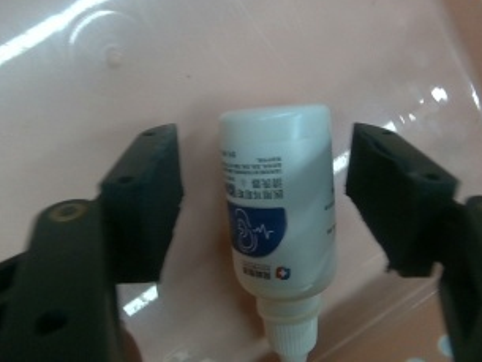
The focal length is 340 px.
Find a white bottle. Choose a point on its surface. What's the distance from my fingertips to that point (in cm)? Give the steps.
Where the fingertips would meet: at (262, 157), depth ≈ 10.8 cm
White bottle: at (275, 138), depth ≈ 8.3 cm
Ahead = object depth − fingertip depth = 8.3 − 10.8 = -2.5 cm
Right of the fingertips ≈ 0.2 cm
Down from the fingertips ≈ -0.4 cm
Distance = √(ahead² + right² + down²) = √((-2.5)² + 0.2² + (-0.4)²) = 2.5 cm
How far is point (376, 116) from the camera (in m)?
0.12
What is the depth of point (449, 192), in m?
0.07
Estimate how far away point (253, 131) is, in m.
0.08
